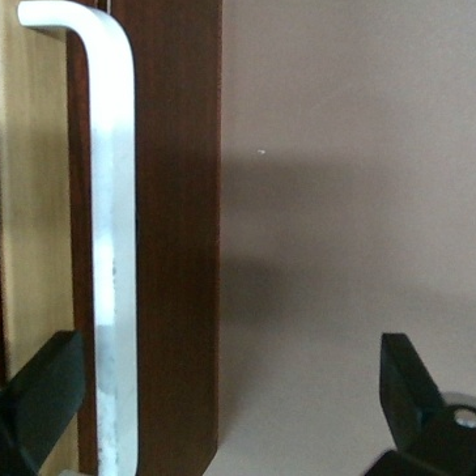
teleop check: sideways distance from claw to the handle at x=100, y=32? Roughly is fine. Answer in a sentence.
Measured left/right from the fingertips, the handle at x=100, y=32 sits 35 mm left.
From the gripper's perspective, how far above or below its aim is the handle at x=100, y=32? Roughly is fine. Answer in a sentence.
According to the wrist camera, the handle at x=100, y=32 sits relative to the claw's center line at 102 mm up.
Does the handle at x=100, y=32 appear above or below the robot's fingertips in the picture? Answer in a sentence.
The handle at x=100, y=32 appears above the robot's fingertips in the picture.
